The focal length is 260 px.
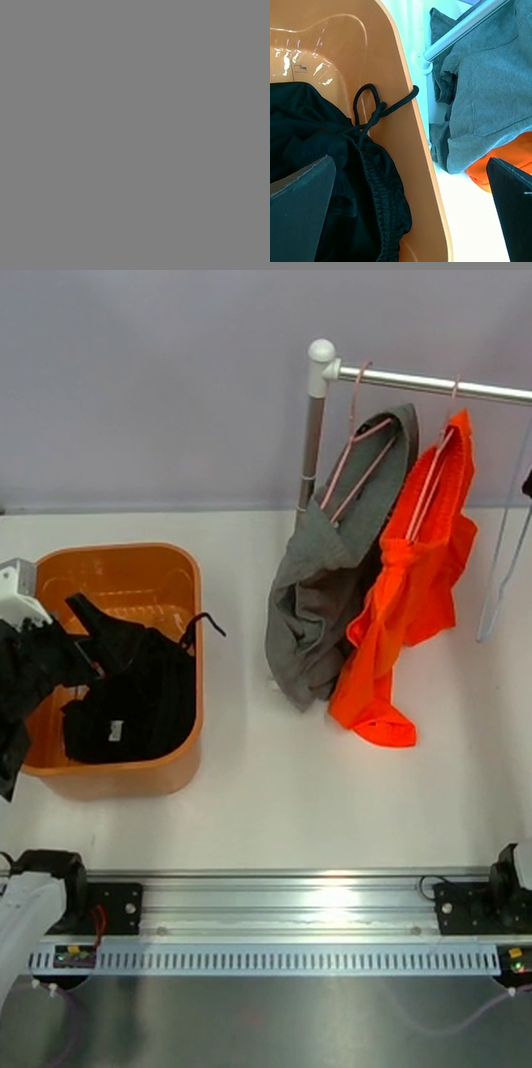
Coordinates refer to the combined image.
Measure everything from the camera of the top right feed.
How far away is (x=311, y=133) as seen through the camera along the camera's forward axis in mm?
296

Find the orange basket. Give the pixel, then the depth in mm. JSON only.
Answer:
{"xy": [424, 168], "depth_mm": 286}

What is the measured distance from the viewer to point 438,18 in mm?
623

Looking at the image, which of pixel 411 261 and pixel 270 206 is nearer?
pixel 270 206

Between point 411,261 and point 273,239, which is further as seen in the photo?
point 411,261

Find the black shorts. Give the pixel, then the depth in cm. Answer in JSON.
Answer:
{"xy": [279, 140], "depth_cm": 28.2}

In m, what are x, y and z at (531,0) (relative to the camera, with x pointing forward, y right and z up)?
(0.329, 0.168, 0.170)

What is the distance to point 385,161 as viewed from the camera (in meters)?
0.331

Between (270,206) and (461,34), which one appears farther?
(461,34)

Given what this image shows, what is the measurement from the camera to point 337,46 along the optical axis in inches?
15.43

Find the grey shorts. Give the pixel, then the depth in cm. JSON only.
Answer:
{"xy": [522, 65], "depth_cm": 32.8}

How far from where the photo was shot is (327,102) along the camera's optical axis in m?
0.383

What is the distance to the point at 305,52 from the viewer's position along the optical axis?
40.3 centimetres

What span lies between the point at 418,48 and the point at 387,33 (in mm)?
246

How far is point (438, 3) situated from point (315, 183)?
64.9cm

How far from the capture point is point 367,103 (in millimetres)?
381

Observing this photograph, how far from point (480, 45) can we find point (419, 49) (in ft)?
0.501

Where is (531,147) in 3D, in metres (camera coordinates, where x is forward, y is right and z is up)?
(0.421, 0.214, -0.027)

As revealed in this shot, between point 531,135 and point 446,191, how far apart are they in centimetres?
17.9

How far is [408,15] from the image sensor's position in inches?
22.94
